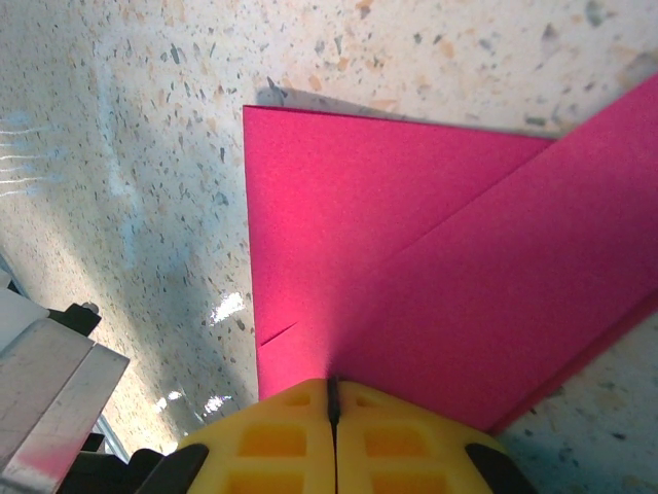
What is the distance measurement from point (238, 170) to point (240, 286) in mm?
32

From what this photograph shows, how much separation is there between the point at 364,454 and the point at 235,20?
0.282 ft

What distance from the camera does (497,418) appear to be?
0.065 metres

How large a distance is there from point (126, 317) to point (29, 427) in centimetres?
12.2

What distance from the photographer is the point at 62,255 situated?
0.802ft

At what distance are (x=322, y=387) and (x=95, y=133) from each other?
0.136 metres

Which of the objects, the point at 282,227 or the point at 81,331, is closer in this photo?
the point at 282,227

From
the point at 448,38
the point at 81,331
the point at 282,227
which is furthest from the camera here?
the point at 81,331

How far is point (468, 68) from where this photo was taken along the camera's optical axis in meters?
0.055

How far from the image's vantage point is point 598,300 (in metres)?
0.051

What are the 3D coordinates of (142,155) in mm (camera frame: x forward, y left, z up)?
(131, 62, 31)

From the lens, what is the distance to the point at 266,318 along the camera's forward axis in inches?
4.01

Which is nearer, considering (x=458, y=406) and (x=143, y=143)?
(x=458, y=406)

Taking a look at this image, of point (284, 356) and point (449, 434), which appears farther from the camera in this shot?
point (284, 356)

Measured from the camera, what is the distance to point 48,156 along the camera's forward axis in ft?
0.678

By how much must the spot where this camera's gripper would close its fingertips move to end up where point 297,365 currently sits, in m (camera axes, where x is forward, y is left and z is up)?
(0.005, 0.009, 0.007)

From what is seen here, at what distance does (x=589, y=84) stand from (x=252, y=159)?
0.063m

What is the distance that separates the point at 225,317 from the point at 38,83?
0.517 feet

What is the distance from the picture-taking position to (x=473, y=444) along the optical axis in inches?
2.44

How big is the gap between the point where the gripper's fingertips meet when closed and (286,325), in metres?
0.021

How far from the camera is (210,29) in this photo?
9.0 cm

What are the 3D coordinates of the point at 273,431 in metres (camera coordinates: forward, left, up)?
(0.070, 0.010, -0.032)

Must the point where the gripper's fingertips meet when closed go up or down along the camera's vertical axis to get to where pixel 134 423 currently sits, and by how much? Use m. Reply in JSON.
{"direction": "down", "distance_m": 0.066}

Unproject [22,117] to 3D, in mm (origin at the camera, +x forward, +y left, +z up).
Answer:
(222, 172, 74)

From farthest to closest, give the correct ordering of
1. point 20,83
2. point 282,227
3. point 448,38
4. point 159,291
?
point 20,83 > point 159,291 > point 282,227 > point 448,38

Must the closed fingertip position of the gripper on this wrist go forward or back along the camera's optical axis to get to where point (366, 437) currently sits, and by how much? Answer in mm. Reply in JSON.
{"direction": "back", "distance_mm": 26}

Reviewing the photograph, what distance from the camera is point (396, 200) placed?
0.067m
